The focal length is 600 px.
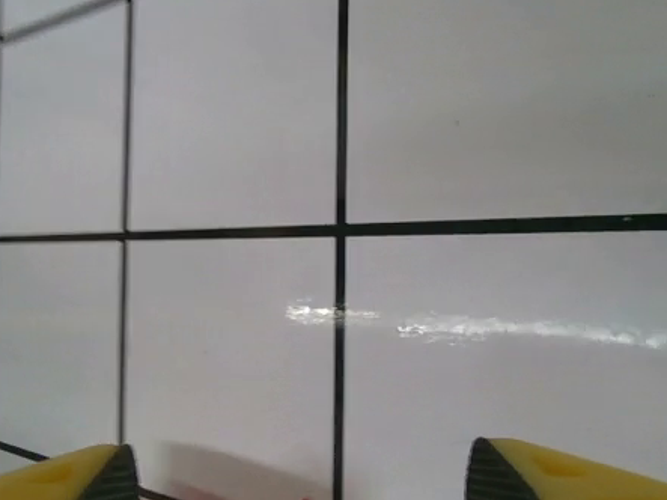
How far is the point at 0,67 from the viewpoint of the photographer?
0.284 meters

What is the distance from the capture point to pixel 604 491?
74 millimetres

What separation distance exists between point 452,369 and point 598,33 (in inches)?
3.67

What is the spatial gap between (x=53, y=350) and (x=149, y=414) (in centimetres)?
6.6

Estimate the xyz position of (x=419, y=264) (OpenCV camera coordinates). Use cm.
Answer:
(2.4, 0.4, 17.2)

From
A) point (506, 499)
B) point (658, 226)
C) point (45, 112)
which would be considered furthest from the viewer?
point (45, 112)

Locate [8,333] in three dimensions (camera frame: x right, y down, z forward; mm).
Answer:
(-156, 40, 274)

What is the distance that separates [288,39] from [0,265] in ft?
0.612

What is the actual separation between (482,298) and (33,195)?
0.211 m

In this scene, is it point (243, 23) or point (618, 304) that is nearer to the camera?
point (618, 304)

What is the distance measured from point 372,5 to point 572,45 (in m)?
0.060

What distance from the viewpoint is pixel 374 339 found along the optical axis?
0.584ft

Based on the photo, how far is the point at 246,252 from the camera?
0.203m

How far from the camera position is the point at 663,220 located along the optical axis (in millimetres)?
143

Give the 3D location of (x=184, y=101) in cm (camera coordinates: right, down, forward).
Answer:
(-5.6, -5.6, 22.0)

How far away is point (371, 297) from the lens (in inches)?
7.05

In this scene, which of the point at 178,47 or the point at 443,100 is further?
the point at 178,47

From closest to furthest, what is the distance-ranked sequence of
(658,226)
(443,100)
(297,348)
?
(658,226)
(443,100)
(297,348)

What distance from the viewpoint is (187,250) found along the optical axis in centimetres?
21.7

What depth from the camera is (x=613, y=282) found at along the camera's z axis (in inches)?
5.79

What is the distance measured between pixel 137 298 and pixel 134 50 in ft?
0.328

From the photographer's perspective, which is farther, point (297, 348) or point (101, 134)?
point (101, 134)

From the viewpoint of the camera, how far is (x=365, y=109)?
0.182 m
